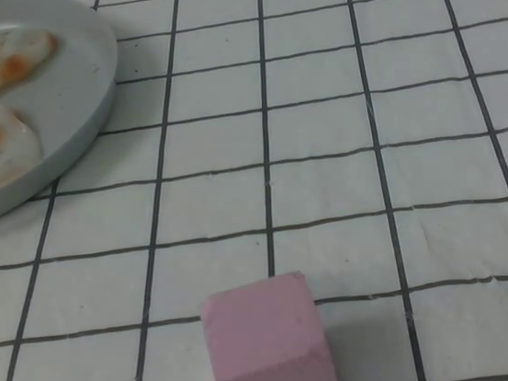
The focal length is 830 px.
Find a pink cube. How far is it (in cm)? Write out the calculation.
Position in the image: (261, 321)
Opposite edges: (214, 373), (326, 341)
Apparent size = √((326 − 214)² + (373 − 341)²) = 116 px
Actual size ≈ 3.4 cm
Depth = focal length × actual size / apparent size = 830 × 3.4 / 116 = 24.3 cm
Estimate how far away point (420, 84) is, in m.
0.377
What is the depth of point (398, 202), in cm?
32.6
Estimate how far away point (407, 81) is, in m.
0.380
